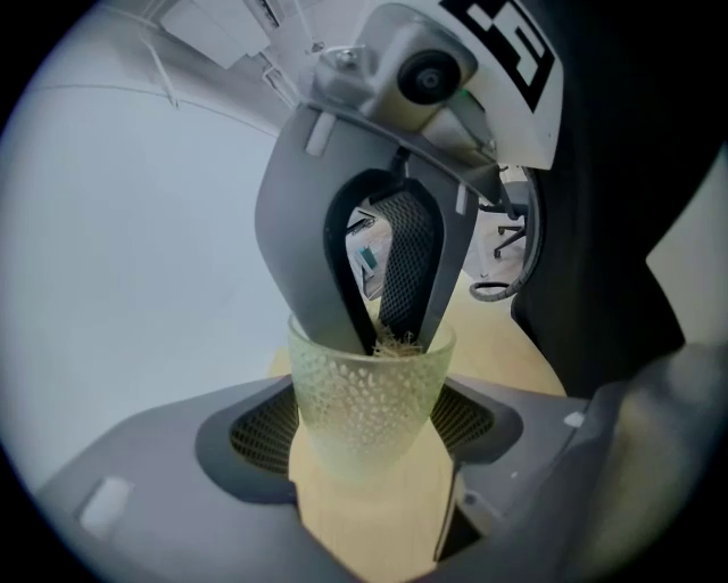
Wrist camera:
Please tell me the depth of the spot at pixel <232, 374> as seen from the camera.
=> around 35.9 centimeters
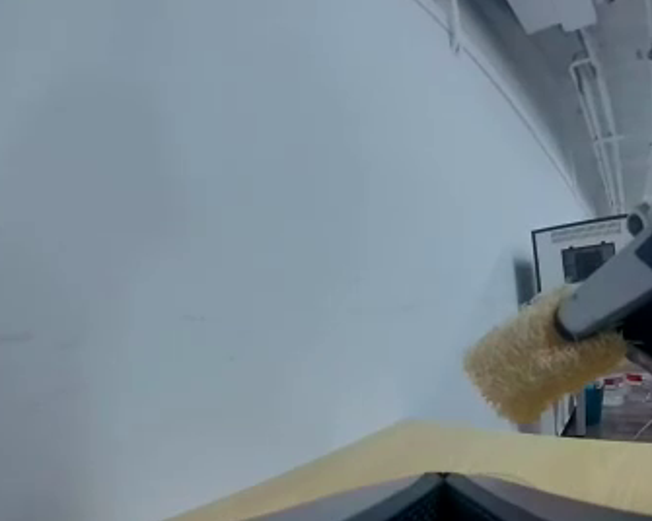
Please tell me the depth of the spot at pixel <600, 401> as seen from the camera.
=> around 119.9 centimeters
